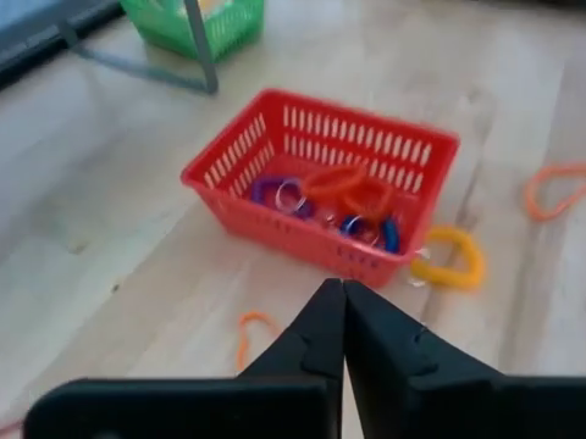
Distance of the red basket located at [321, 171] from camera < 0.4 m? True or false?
true
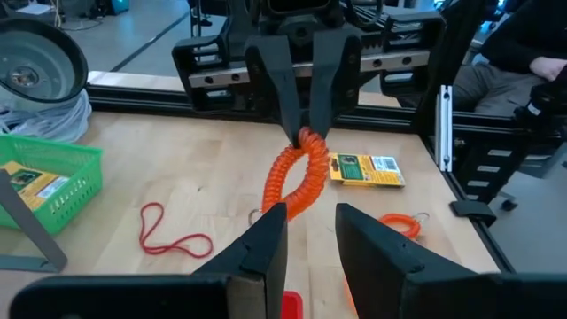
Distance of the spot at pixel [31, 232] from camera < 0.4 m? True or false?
true
